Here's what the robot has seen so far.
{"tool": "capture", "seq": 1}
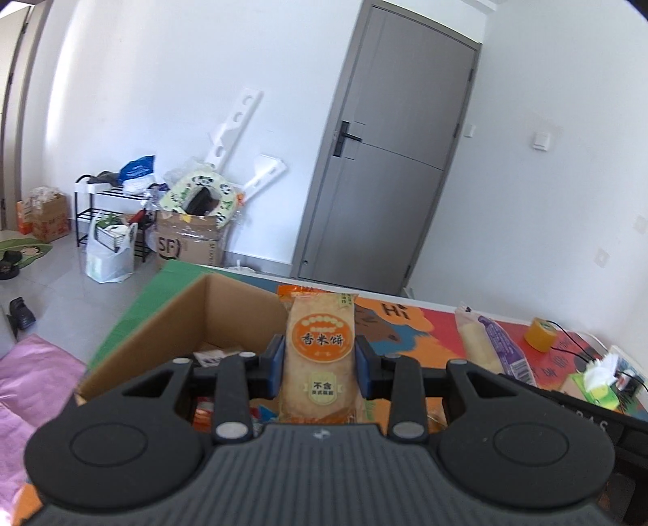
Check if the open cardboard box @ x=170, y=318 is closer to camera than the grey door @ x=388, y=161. yes
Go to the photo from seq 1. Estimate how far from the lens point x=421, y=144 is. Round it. By my estimate, point x=421, y=144 is 1.8 m from the camera.
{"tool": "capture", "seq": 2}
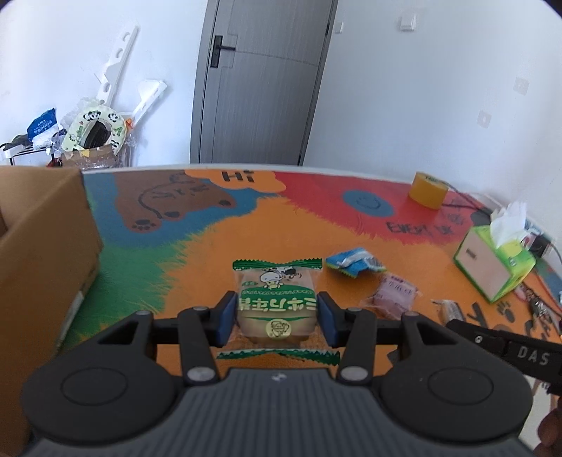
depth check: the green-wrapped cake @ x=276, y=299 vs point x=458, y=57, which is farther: Of the green-wrapped cake @ x=276, y=299 and point x=458, y=57, the one farther from the camera is point x=458, y=57.
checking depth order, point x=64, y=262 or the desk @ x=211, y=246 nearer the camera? Between point x=64, y=262 and the desk @ x=211, y=246, the one that comes first in depth is point x=64, y=262.
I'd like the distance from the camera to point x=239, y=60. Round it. The distance between the lens and point x=239, y=60 is 1.4 m.
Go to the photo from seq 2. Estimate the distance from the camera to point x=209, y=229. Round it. Point x=209, y=229 sits 0.3 m from the camera.
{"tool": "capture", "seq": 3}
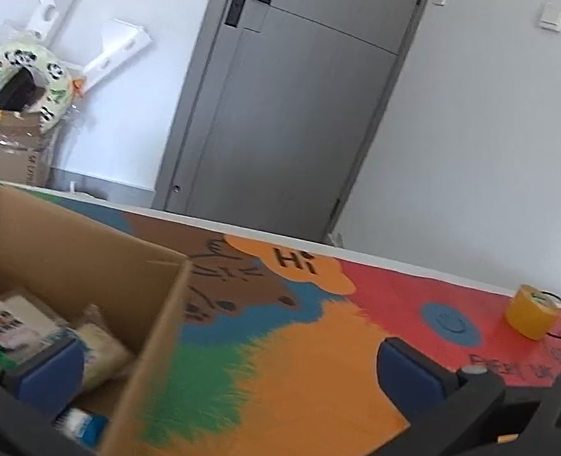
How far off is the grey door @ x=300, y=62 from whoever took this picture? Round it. The range from the camera to the grey door @ x=300, y=62 is 1.9 m.
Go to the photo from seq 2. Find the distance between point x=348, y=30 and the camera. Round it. Looking through the camera, point x=348, y=30 is about 1.2 m away.
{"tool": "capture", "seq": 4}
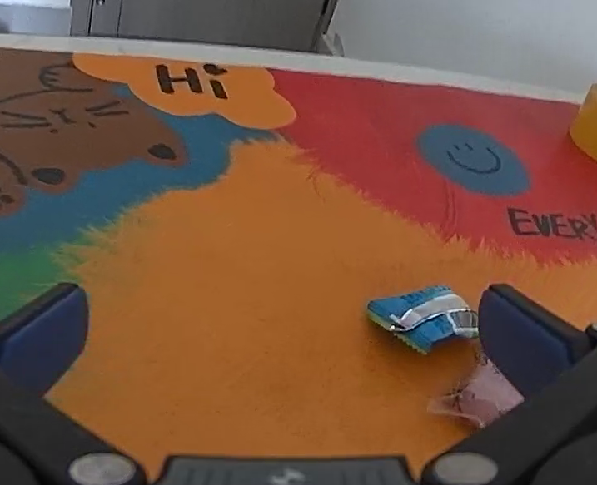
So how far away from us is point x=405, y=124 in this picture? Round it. The camera is separated from point x=405, y=124 by 0.5 m.
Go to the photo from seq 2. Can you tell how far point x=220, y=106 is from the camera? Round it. The z-distance from the camera to point x=220, y=106 is 1.6 m.
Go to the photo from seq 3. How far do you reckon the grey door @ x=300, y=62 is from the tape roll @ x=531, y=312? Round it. Between the grey door @ x=300, y=62 and the tape roll @ x=531, y=312, the distance is 1.5 m.
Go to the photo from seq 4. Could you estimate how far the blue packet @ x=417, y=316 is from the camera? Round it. The blue packet @ x=417, y=316 lies at roughly 0.3 m from the camera.
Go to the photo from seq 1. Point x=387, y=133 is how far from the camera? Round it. Relative to the camera, point x=387, y=133 sits at a depth of 1.7 m.
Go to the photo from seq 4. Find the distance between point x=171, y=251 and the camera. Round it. The distance from the camera to point x=171, y=251 comes out to 0.3 m.
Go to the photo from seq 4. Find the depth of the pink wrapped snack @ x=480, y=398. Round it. By my estimate, the pink wrapped snack @ x=480, y=398 is 0.3 m from the camera.
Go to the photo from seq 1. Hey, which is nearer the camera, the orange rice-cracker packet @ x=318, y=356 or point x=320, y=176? In the comparison between the orange rice-cracker packet @ x=318, y=356 and point x=320, y=176, the closer to the camera is the orange rice-cracker packet @ x=318, y=356.
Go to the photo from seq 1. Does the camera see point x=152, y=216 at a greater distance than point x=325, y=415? yes
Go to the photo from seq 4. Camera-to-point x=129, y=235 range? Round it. From where the picture was taken, point x=129, y=235 is about 0.3 m away.
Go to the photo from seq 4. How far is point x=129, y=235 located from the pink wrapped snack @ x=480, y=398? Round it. The real-world distance between point x=129, y=235 and the pink wrapped snack @ x=480, y=398 is approximately 0.2 m.
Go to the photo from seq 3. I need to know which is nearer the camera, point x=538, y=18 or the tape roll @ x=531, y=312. Comparing point x=538, y=18 and the tape roll @ x=531, y=312, the smaller distance from the camera belongs to the tape roll @ x=531, y=312.
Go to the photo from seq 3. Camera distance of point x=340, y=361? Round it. The distance from the camera to point x=340, y=361 comes out to 0.4 m.
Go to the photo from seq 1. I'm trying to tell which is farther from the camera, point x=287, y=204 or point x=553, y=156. Of point x=287, y=204 and point x=553, y=156, the one farther from the camera is point x=287, y=204.
